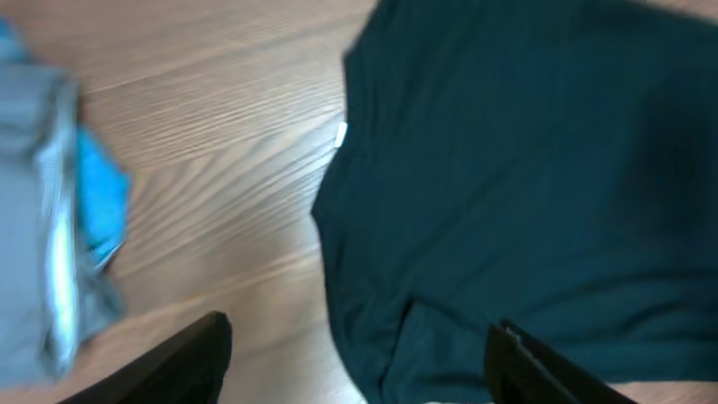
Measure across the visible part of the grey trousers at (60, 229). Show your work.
Physical size ≈ 24.1 cm
Opposite edges: (60, 70), (60, 376)
Size in the image = 376 − 70 = 306 px
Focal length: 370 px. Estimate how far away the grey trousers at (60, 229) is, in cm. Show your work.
Distance = focal length × physical size ÷ size in the image = 370 × 24.1 ÷ 306 = 29.1 cm
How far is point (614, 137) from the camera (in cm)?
42.7
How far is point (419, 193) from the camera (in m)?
0.387
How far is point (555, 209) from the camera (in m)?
0.412
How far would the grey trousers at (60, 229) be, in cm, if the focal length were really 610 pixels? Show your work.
Distance = focal length × physical size ÷ size in the image = 610 × 24.1 ÷ 306 = 48.0 cm
